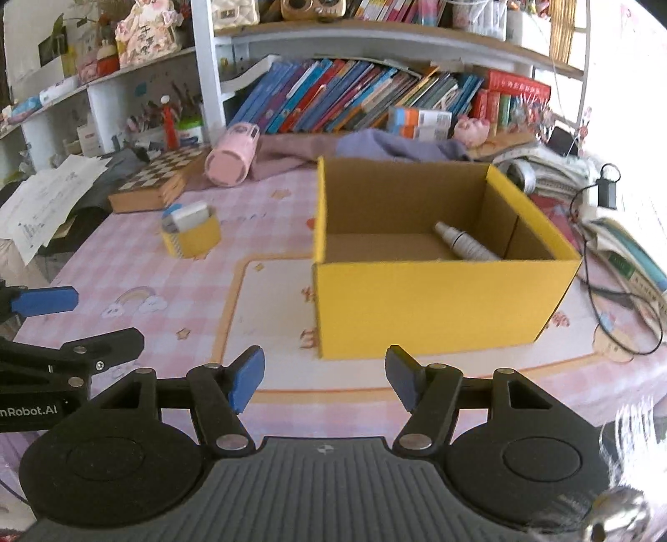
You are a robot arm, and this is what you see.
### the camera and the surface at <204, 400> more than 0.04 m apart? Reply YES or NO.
YES.

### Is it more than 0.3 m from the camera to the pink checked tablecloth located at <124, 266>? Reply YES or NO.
YES.

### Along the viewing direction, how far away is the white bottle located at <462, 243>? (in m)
0.377 m from the camera.

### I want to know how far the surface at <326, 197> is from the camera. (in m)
About 0.405 m from the camera.

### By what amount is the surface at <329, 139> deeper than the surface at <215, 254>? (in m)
Roughly 0.185 m farther from the camera.

